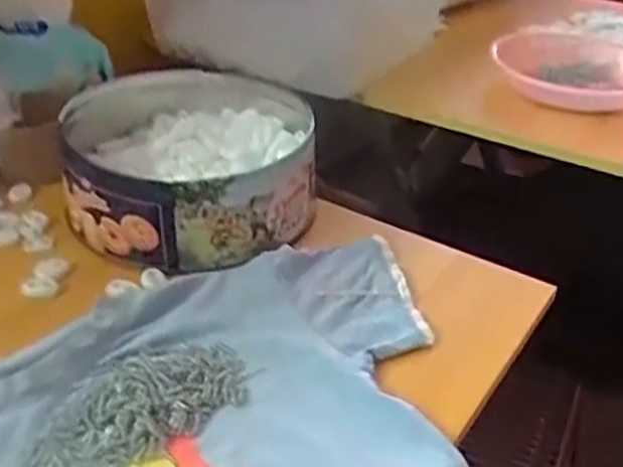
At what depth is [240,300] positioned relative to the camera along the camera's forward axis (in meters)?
0.473

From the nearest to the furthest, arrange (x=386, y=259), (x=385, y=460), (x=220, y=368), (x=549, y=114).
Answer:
(x=385, y=460), (x=220, y=368), (x=386, y=259), (x=549, y=114)

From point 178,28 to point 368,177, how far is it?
0.368m

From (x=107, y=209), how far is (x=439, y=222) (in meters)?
0.604

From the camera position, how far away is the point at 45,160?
2.018 ft

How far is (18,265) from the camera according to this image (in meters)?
0.510

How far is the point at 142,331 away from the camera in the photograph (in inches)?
17.31

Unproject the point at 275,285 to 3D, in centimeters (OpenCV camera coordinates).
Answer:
(-2.4, 3.4, 49.0)

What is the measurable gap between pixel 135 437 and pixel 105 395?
3.4 centimetres

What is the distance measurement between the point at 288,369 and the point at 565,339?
71.3 centimetres

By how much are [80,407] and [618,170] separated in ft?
1.674

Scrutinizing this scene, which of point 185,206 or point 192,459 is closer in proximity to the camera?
point 192,459

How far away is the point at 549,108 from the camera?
791mm

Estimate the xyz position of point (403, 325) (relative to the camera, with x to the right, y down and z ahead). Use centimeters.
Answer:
(5.8, 5.8, 46.4)

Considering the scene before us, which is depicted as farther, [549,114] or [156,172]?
[549,114]

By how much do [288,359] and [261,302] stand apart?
5.2 cm

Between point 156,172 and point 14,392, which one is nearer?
point 14,392

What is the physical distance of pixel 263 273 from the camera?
49.7cm

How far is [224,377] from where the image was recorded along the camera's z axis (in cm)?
42.2

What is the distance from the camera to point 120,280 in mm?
497

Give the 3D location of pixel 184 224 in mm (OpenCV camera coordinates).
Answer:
(-82, -6, 487)

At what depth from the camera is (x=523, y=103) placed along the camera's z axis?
0.827 m

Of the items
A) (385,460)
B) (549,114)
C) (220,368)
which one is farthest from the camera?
(549,114)
